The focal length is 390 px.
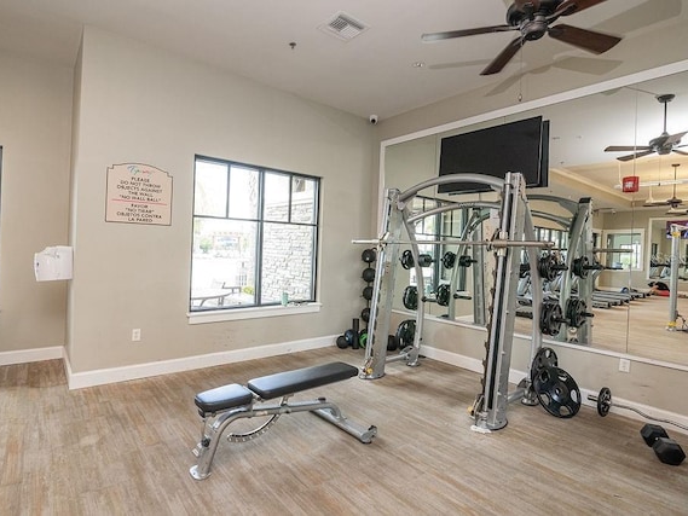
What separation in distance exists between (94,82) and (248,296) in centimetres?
276

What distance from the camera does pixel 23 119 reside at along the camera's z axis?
167 inches

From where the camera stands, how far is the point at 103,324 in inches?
150

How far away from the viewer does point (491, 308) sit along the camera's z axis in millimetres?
3242

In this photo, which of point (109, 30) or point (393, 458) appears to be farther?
point (109, 30)

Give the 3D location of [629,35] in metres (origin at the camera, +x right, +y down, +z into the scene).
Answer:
(2.52, -1.97, 3.49)

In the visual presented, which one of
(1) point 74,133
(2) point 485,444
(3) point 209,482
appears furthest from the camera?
(1) point 74,133

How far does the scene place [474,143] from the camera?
15.4ft

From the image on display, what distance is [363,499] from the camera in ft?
7.26

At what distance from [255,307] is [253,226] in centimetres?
103

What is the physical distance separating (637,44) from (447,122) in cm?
200

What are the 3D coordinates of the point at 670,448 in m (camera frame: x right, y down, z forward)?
(2.20, 1.29, 2.67)

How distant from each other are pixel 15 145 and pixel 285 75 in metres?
3.06

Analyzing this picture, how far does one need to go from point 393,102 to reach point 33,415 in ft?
16.7

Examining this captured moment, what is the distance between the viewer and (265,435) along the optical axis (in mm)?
2904

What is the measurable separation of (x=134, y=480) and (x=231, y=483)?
1.87 ft

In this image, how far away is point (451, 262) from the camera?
4.96 metres

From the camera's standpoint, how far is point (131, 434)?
2836mm

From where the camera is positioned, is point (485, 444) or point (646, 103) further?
point (646, 103)

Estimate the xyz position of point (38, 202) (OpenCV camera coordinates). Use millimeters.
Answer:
(-3440, -625, 4368)

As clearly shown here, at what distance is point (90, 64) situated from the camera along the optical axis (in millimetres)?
3665

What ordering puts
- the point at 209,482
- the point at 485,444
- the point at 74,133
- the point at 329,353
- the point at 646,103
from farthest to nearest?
1. the point at 329,353
2. the point at 74,133
3. the point at 646,103
4. the point at 485,444
5. the point at 209,482

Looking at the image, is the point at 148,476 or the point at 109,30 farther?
the point at 109,30
